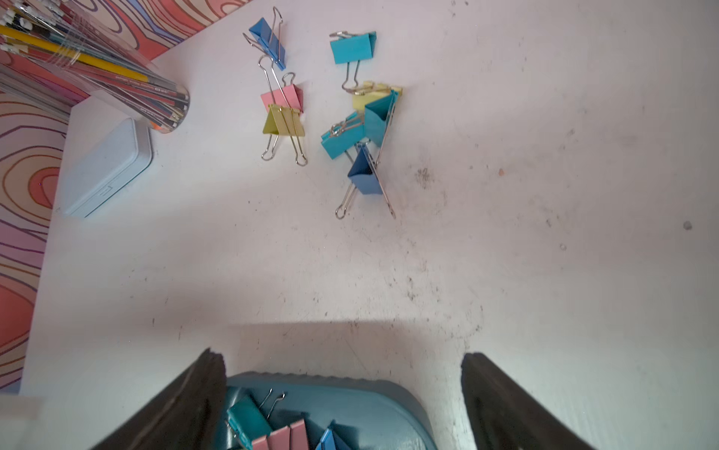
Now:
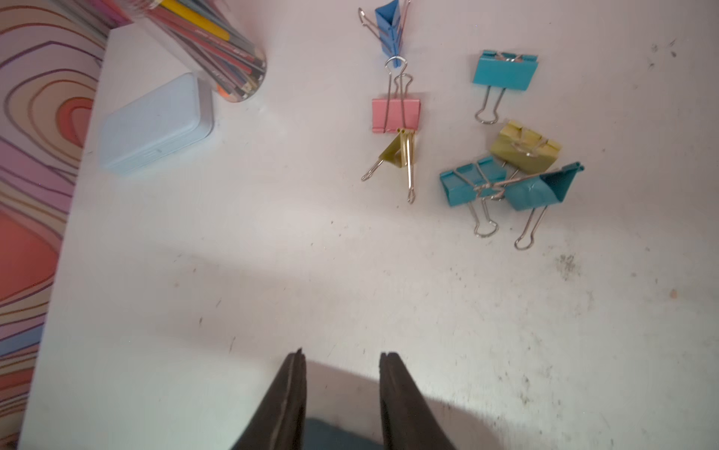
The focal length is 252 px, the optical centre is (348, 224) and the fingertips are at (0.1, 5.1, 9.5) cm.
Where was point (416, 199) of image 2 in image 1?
[309, 162]
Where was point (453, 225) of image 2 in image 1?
[338, 173]
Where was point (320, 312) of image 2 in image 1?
[247, 280]
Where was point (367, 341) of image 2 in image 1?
[286, 291]
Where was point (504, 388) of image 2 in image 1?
[394, 292]
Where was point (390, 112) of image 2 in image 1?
[276, 100]
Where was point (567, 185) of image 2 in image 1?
[387, 108]
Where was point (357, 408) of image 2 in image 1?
[284, 352]
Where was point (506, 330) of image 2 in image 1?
[388, 244]
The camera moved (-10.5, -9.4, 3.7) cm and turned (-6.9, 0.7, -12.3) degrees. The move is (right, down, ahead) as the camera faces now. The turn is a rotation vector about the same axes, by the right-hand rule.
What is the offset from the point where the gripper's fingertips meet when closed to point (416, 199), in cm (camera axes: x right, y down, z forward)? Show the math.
Match in image 1: (309, 162)
Lens distortion: small
Corrected for the turn = (309, 162) rotated by (6.9, -0.7, 12.3) degrees = (322, 121)
Parallax in x = 322 - 416 = -94 px
Pixels from centre = 322 - 348 = -26 px
Depth = (focal length * move right - pixels from centre * move ahead) / parallax = (252 * (-10.5) - (-26) * 3.7) / (-94) = (-2646 - (-96.2)) / (-94) = -2549.8 / (-94) = 27.1 cm
Right of the camera: about 7.4 cm
Down from the camera: about -2.5 cm
From the fingertips = (right, down, depth) - fingertips = (7.4, -2.5, 27.1) - (0.1, 5.1, 9.5) = (7.3, -7.6, 17.6) cm
If I closed now, would that point be between the fingertips? no
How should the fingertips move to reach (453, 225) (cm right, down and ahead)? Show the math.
Match in image 1: (338, 173)
Lens distortion: small
Corrected for the turn = (338, 173) rotated by (6.9, -0.7, 12.3) degrees = (349, 139)
Parallax in x = 349 - 453 = -104 px
Pixels from centre = 349 - 348 = 1 px
Depth = (focal length * move right - pixels from centre * move ahead) / parallax = (252 * (-10.5) - 1 * 3.7) / (-104) = (-2646 - 3.7) / (-104) = -2649.7 / (-104) = 25.5 cm
Right of the camera = (x - centre x) * depth / focal length = (453 - 348) * 25.5 / 252 = 10.6 cm
Down from the camera = (y - centre y) * depth / focal length = (225 - 224) * 25.5 / 252 = 0.1 cm
From the fingertips = (right, down, depth) - fingertips = (10.6, 0.1, 25.5) - (0.1, 5.1, 9.5) = (10.5, -5.0, 16.0) cm
If I closed now, would that point be between the fingertips? no
